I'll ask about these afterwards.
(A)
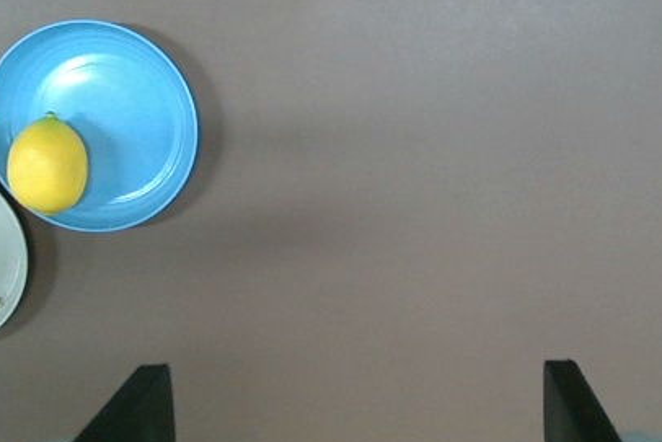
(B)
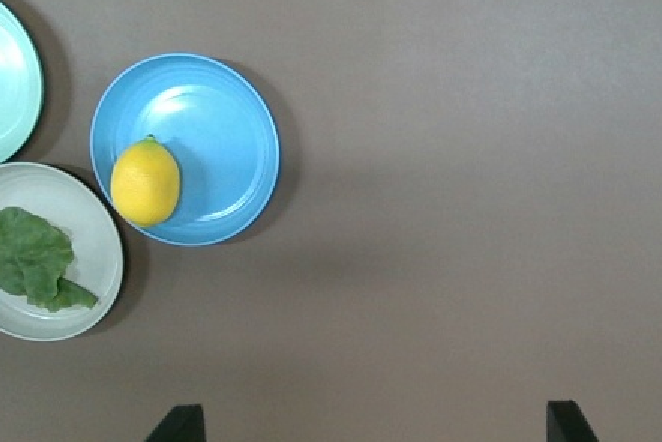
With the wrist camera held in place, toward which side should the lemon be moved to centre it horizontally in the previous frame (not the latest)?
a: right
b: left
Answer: a
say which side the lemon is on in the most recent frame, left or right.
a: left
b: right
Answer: a
